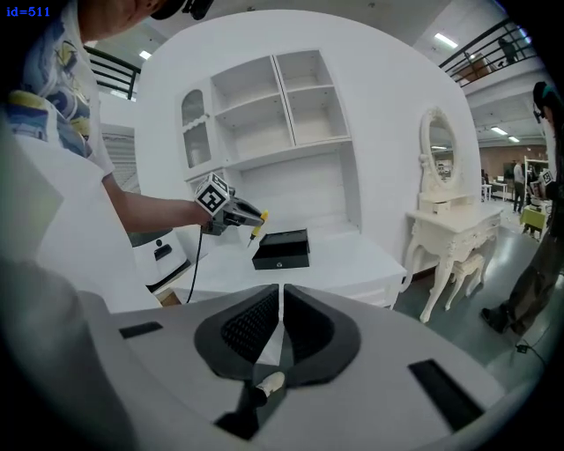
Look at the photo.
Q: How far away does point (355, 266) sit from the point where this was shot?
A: Seen from the camera, point (355, 266) lies at a depth of 43.6 cm.
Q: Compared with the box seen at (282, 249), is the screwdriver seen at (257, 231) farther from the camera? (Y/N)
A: N
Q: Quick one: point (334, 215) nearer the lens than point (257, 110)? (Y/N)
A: N
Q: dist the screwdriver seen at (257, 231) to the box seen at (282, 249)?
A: The direct distance between the screwdriver seen at (257, 231) and the box seen at (282, 249) works out to 25.4 cm.
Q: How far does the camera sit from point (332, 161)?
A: Seen from the camera, point (332, 161) lies at a depth of 81.1 cm.
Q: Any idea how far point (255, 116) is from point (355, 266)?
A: Measured in 3D, the distance from point (255, 116) to point (355, 266) is 99.2 cm.
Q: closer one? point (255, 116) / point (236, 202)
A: Comparing point (255, 116) with point (236, 202), the nearer to the camera is point (236, 202).
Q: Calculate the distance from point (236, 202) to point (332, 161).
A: From point (236, 202) to point (332, 161) it is 72.8 cm.
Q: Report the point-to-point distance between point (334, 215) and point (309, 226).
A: Going straight from point (334, 215) to point (309, 226) covers 19.2 cm.
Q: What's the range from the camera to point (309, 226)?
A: The distance between the lens and point (309, 226) is 94.3 cm.
